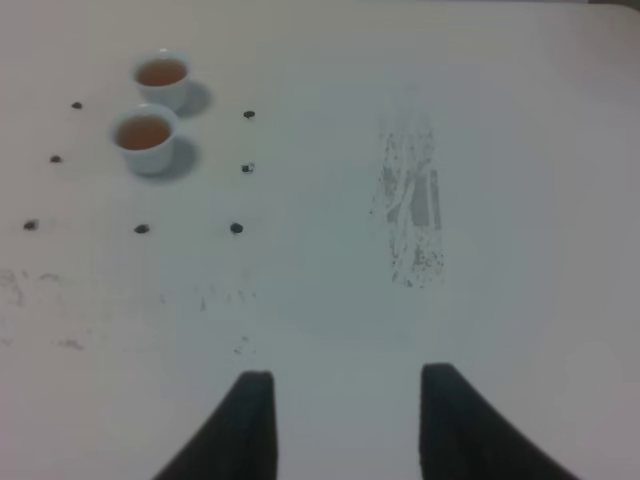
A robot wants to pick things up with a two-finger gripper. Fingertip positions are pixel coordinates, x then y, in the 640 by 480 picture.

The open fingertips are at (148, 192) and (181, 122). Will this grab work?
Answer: Yes

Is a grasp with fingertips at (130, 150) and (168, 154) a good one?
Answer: No

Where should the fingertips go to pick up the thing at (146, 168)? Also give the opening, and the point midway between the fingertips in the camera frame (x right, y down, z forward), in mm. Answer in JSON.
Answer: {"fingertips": [[103, 164], [196, 142]], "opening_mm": 77, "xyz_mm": [-144, -74, 511]}

